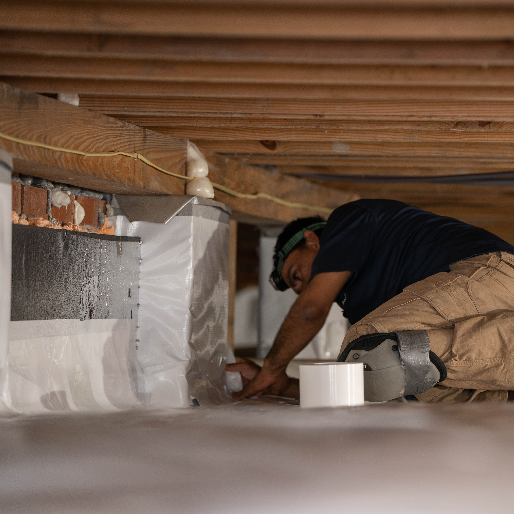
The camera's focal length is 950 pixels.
**How much does the gray duct tape on knee pad at pixel (415,361) measure along its longest side? Tell me briefly.**
About 0.17 metres, I think.

**Judging by the image, how wide do you think the gray duct tape on knee pad at pixel (415,361) is? Tell me briefly.**
Looks like 0.08 metres.

**From end to end, how long is the white roll of tape at pixel (330,384)? Tell me briefly.**
Best guess, 0.16 metres.

